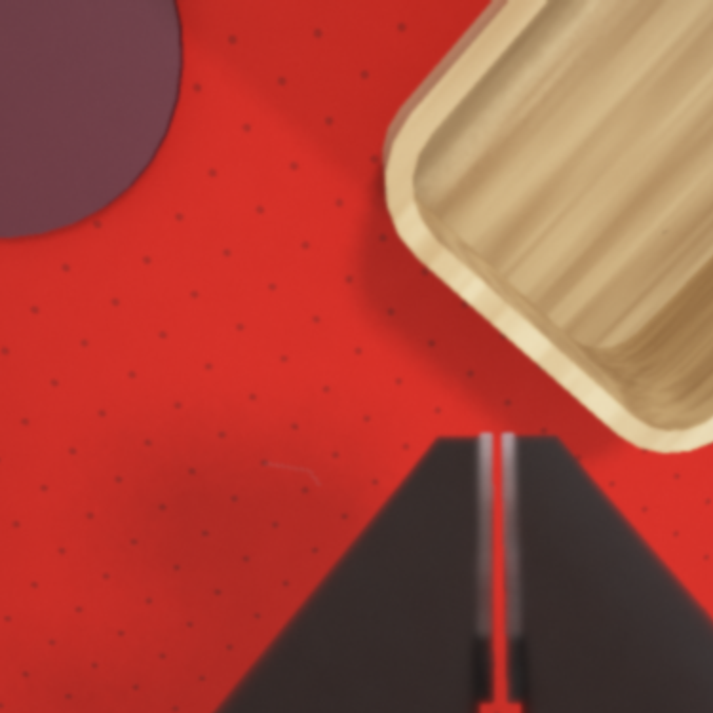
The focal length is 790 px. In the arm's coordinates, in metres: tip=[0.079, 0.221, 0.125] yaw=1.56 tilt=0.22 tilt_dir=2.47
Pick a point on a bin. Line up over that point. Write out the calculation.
Bin: pixel (677, 187)
Spot straight below the gripper: (425, 243)
Gap right in the image ~ 0.065 m
Gap up in the image ~ 0.012 m
Image right, in the arm's axes = (cos(yaw), sin(yaw)) = (cos(1.56), sin(1.56)) = (0.011, 1.000)
Image up, in the arm's axes = (-sin(yaw), cos(yaw)) = (-1.000, 0.011)
Move = gap right * image right + gap up * image up = 0.065 * (0.011, 1.000) + 0.012 * (-1.000, 0.011) = (-0.011, 0.065) m
Target = tip + move = (0.079, 0.221) + (-0.011, 0.065) = (0.068, 0.286) m
Length of the move = sqrt((-0.011)**2 + 0.065**2) = 0.066 m
Lined up already (within 0.02 m)? 0.066 >= 0.02, so no
